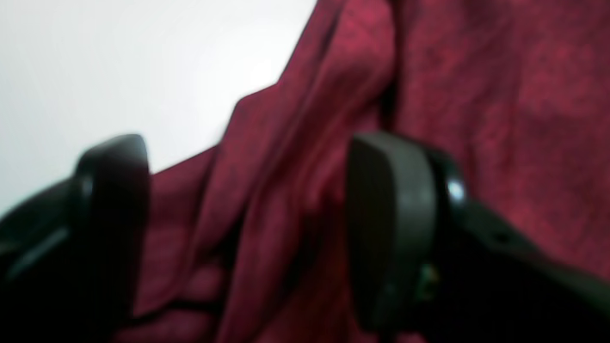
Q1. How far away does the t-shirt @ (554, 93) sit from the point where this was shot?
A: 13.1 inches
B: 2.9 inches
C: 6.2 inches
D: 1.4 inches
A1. C: 6.2 inches

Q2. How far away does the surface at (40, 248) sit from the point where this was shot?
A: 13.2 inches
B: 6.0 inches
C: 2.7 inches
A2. C: 2.7 inches

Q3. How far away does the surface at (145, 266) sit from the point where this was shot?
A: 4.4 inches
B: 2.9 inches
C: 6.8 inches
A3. A: 4.4 inches

